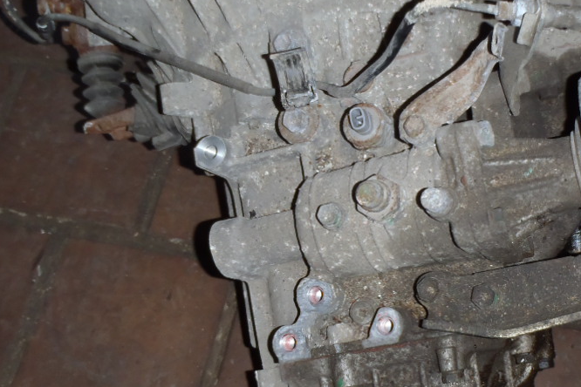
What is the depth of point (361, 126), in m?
0.548
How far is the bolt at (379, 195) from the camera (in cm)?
54.5
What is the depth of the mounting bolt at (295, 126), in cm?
57.5
